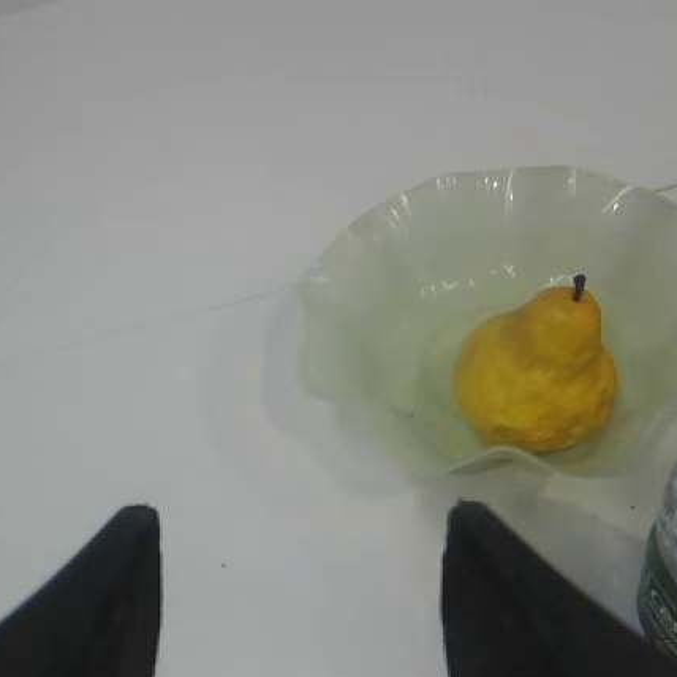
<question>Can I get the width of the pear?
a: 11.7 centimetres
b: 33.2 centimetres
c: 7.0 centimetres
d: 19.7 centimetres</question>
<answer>c</answer>
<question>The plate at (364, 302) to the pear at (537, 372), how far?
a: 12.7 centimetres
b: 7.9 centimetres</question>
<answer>a</answer>
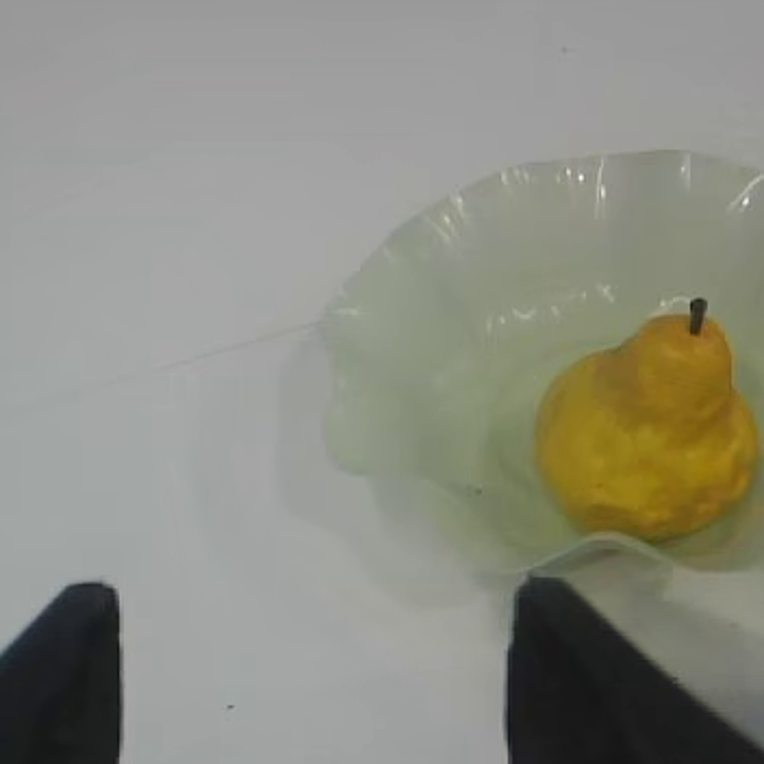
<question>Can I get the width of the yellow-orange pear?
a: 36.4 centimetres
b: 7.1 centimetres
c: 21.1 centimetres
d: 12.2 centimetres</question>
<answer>b</answer>
